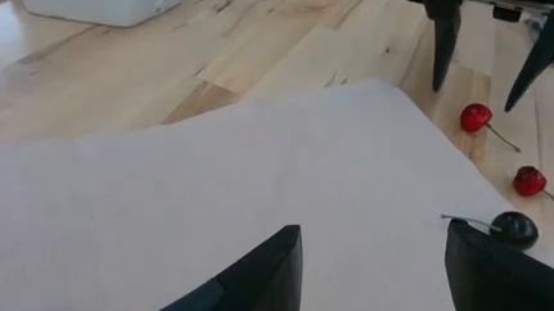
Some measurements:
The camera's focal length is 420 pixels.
Depth to point [115, 309], please. Answer in centimeters. 18 cm
Report the depth value at point [239, 188]. Answer in centimeters. 24 cm
Is point [104, 280] in front of point [59, 82], as seen from the camera? yes
Is point [312, 204] less than 10 cm out from the lens? no
is the camera less than 60 cm away from point [59, 125] yes
What is the true 3D distance from point [82, 309] to point [59, 125], in centimeters? 12 cm
Is point [82, 309] less than 8 cm from the camera? no
